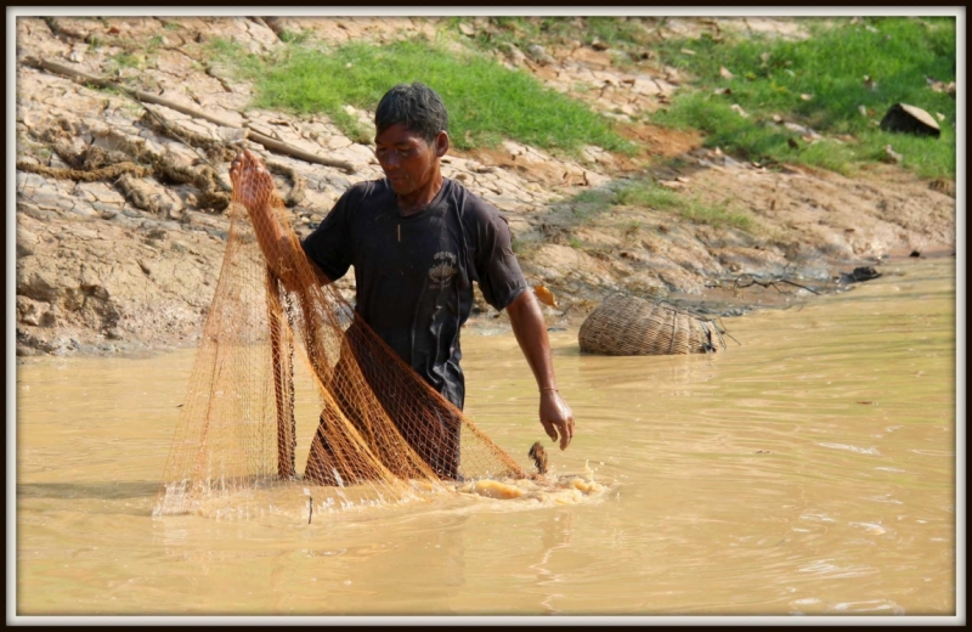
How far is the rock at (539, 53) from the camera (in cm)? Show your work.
Endpoints: (528, 45), (553, 63)
Actual span ≈ 36.1 cm
Span in the image = sqrt((553 - 528)^2 + (63 - 45)^2) = 31 px
Focal length ≈ 2500 px
Distance from the camera = focal length * actual span / span in the image = 2500 * 36.1 / 31 = 2911.3 cm
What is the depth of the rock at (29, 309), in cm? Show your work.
Endpoints: (28, 297), (28, 325)
Actual span ≈ 17.9 cm
Span in the image = 325 - 297 = 28 px
Distance from the camera = focal length * actual span / span in the image = 2500 * 17.9 / 28 = 1598.2 cm
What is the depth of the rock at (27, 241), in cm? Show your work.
Endpoints: (20, 226), (20, 257)
Actual span ≈ 20.6 cm
Span in the image = 257 - 226 = 31 px
Distance from the camera = focal length * actual span / span in the image = 2500 * 20.6 / 31 = 1661.3 cm
